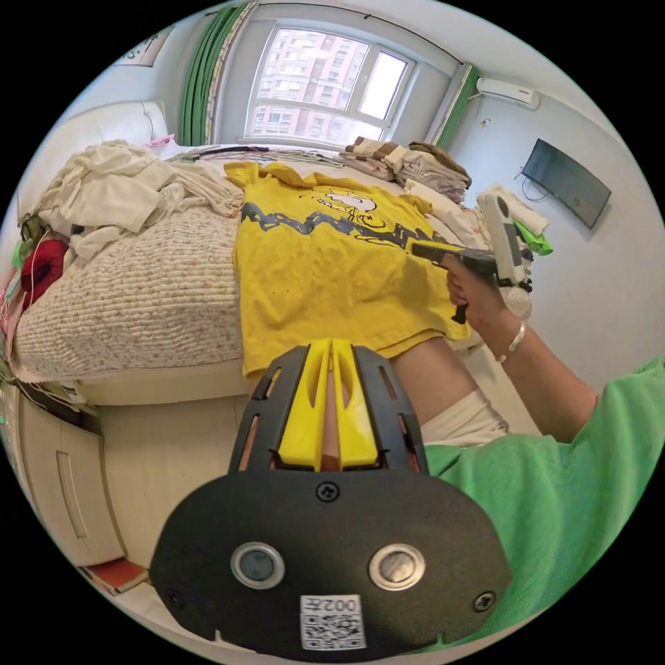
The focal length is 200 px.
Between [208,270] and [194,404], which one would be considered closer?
[208,270]

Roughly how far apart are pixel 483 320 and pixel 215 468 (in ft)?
3.02

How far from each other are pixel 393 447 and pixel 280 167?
0.74 metres

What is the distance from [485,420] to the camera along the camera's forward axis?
26.3 cm

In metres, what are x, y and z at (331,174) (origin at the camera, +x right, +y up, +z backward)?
(-0.025, 0.829, -0.796)

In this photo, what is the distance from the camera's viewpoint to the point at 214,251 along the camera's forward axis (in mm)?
275

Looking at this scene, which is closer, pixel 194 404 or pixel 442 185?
pixel 194 404

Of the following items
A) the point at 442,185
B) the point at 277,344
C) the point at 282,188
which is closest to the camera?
the point at 277,344

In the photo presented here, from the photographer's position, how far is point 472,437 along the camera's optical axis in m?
0.25

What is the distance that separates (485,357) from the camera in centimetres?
132.5

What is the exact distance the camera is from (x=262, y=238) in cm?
29.4

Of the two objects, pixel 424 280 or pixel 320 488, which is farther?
pixel 424 280

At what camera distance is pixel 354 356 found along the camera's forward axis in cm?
10.7

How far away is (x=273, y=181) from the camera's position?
1.606 feet

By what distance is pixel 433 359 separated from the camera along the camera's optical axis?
31.8cm

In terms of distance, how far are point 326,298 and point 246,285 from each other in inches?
5.09

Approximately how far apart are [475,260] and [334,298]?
0.23m

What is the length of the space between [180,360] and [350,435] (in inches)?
15.14

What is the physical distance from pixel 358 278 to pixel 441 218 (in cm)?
71.9

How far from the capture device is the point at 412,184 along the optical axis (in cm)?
77.6

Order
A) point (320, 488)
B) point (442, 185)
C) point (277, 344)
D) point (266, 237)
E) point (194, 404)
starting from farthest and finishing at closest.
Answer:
point (442, 185) > point (194, 404) > point (266, 237) > point (277, 344) > point (320, 488)

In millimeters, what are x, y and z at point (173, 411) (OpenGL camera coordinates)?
(-666, -308, -595)

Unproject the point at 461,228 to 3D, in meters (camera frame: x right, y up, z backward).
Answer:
(0.512, 0.439, -0.629)
